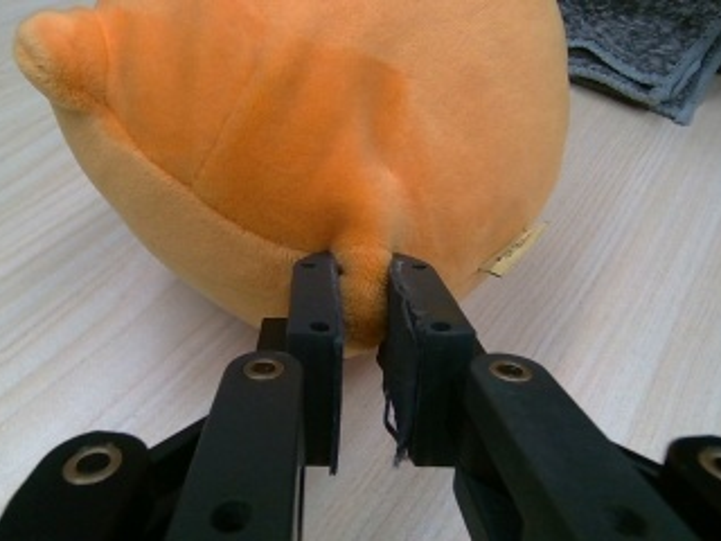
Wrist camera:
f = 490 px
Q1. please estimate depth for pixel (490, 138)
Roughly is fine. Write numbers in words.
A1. eleven centimetres

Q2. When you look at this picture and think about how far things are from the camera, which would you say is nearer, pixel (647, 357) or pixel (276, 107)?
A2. pixel (276, 107)

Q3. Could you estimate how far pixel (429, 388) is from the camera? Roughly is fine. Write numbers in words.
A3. eight centimetres

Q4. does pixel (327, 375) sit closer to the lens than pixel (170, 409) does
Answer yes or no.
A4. yes

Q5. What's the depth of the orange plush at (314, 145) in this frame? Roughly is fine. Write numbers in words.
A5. nine centimetres

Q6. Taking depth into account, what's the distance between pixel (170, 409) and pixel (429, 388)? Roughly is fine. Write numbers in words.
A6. ten centimetres

